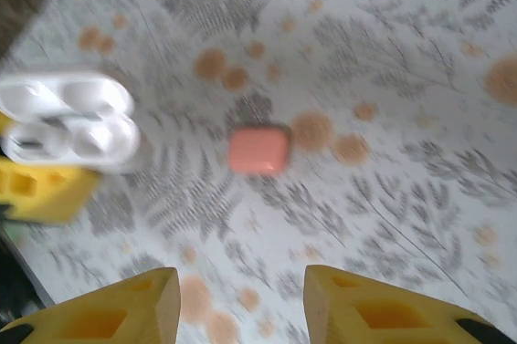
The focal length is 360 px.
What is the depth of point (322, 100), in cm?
34.6
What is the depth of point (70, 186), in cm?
15.9
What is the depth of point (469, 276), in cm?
26.0
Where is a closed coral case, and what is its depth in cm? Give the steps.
Position in the image: (258, 151)
Opposite edges: (229, 151), (289, 151)
Apparent size = 289 − 229 = 60 px
Real size ≈ 5.7 cm
Distance from the camera = focal length × real size / apparent size = 360 × 5.7 / 60 = 34.2 cm
